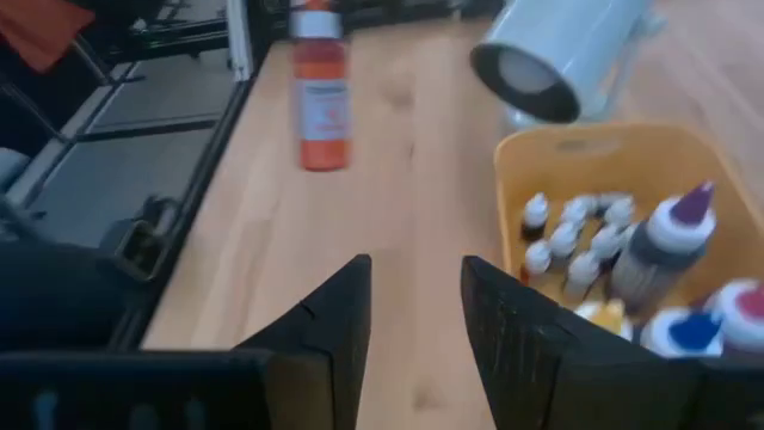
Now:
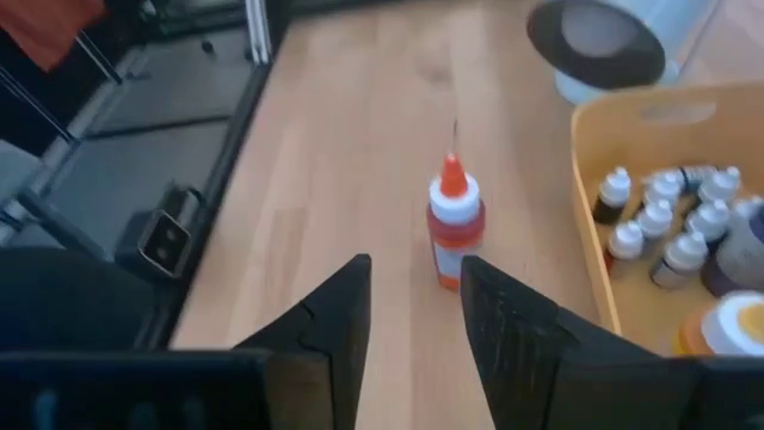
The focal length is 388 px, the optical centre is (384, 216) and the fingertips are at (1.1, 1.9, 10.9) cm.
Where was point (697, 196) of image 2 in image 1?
[604, 219]
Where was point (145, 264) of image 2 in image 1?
[122, 268]
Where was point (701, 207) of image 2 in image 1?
[602, 229]
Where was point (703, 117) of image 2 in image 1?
[610, 152]
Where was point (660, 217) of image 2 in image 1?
[566, 238]
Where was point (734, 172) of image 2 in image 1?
[629, 200]
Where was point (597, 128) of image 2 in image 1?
[519, 158]
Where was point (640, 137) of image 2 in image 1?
[558, 167]
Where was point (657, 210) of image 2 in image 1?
[563, 232]
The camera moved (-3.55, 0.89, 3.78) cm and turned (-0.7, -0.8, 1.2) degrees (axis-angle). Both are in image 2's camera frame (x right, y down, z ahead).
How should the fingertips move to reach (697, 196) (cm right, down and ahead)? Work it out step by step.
Same point in image 1: (604, 219)
Lens distortion: small
Without the rotation = (604, 219) rotated by (0.7, 0.8, -1.2) degrees = (611, 210)
Disparity in x = 611 - 697 = -86 px
Pixels from centre = 611 - 384 = 227 px
Depth = (focal length * move right - pixels from centre * move ahead) / disparity = (388 * (-3.55) - 227 * 3.78) / (-86) = (-1377.4 - 858.06) / (-86) = -2235.46 / (-86) = 26.0 cm
Right of the camera ≈ 21.3 cm
Down from the camera ≈ -1.3 cm
From the fingertips = (right, down, depth) - fingertips = (21.3, -1.3, 26.0) - (1.1, 1.9, 10.9) = (20.2, -3.2, 15.1) cm
Between the fingers? no
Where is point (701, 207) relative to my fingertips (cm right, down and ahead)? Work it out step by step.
Same point in image 1: (602, 229)
Lens distortion: small
Without the rotation = (602, 229) rotated by (0.7, 0.8, -1.2) degrees = (609, 220)
Disparity in x = 609 - 701 = -92 px
Pixels from centre = 609 - 384 = 225 px
Depth = (focal length * move right - pixels from centre * move ahead) / disparity = (388 * (-3.55) - 225 * 3.78) / (-92) = (-1377.4 - 850.5) / (-92) = -2227.9 / (-92) = 24.2 cm
Right of the camera ≈ 20.0 cm
Down from the camera ≈ -0.6 cm
From the fingertips = (right, down, depth) - fingertips = (20.0, -0.6, 24.2) - (1.1, 1.9, 10.9) = (18.9, -2.5, 13.3) cm
Between the fingers? no
